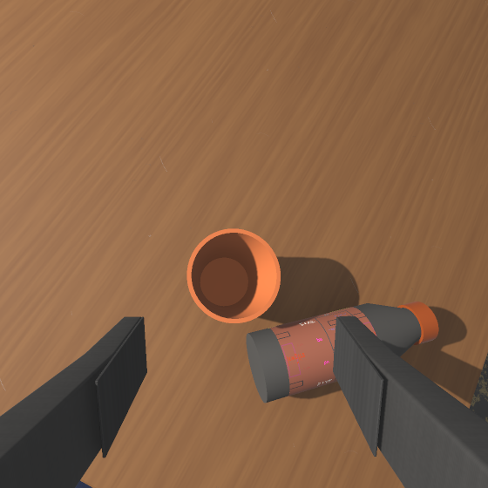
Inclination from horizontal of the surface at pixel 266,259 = 82°
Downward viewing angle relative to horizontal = 75°
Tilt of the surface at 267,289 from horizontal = 82°
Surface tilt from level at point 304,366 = 7°
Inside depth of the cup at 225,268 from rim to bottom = 5 centimetres
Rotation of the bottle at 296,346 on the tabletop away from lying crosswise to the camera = 13°
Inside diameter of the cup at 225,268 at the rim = 5 centimetres
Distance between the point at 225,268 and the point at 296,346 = 8 centimetres
